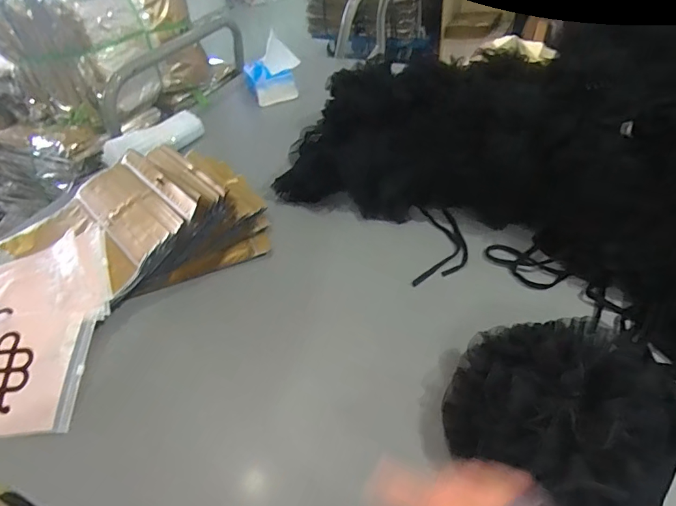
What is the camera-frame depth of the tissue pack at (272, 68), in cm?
110.5
